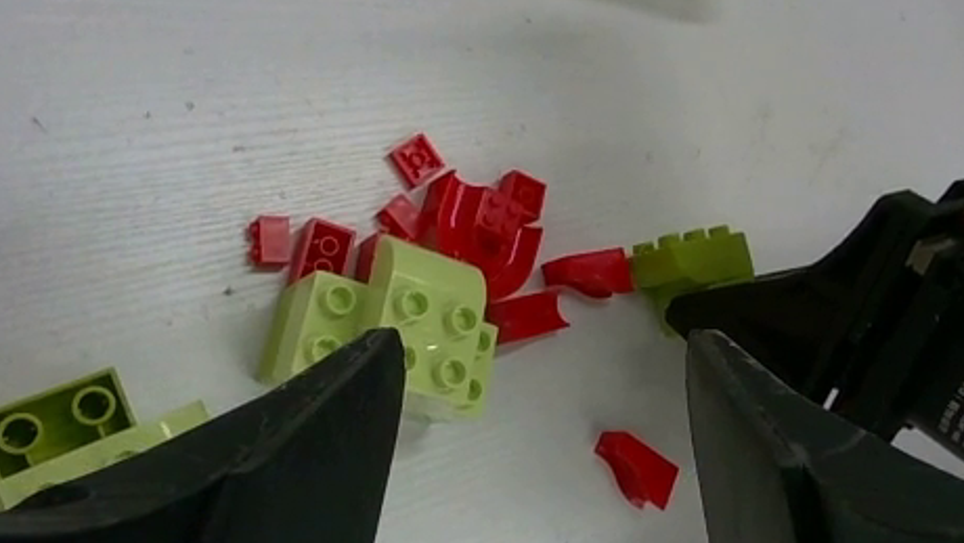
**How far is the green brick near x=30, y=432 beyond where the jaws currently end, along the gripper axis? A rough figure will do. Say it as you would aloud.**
One centimetre.

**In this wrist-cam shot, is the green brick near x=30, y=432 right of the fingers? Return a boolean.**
False

